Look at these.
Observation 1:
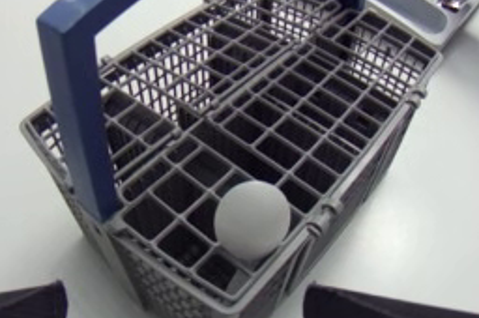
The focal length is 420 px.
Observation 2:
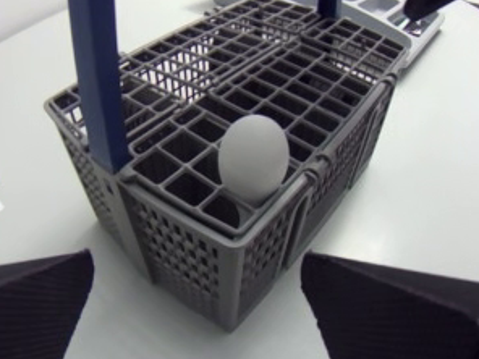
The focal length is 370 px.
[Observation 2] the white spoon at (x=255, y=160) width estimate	2.7 cm.
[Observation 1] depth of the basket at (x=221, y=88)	21.5 cm.
